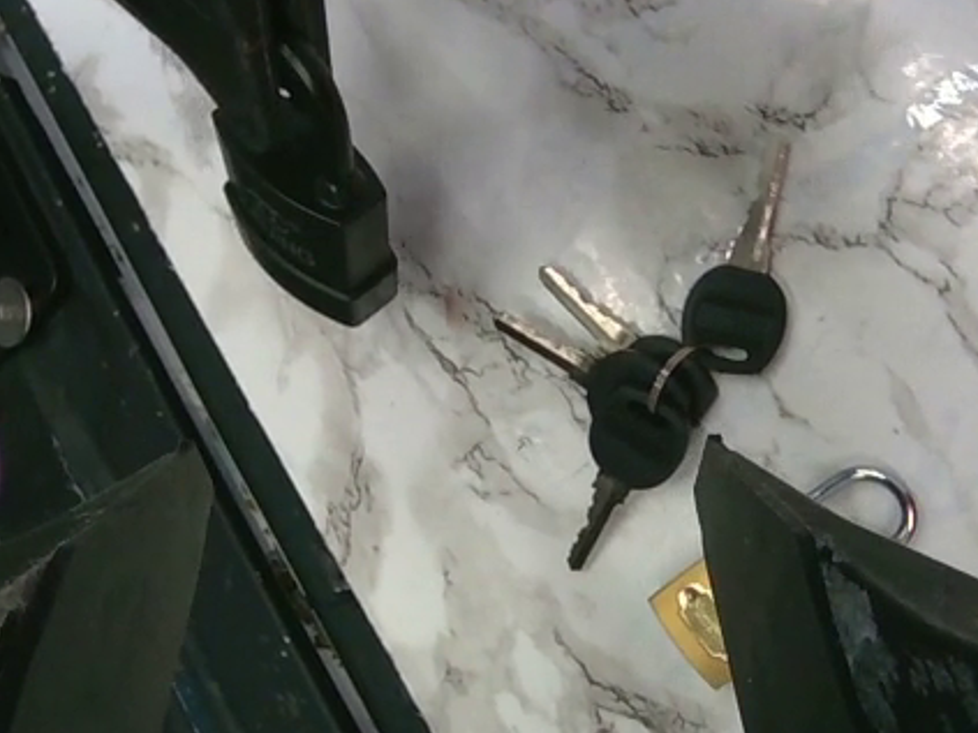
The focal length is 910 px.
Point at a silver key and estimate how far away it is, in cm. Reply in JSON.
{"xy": [750, 255], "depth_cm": 24.2}
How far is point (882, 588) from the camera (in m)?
0.09
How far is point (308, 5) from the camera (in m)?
0.20
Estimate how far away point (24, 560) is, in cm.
9.7
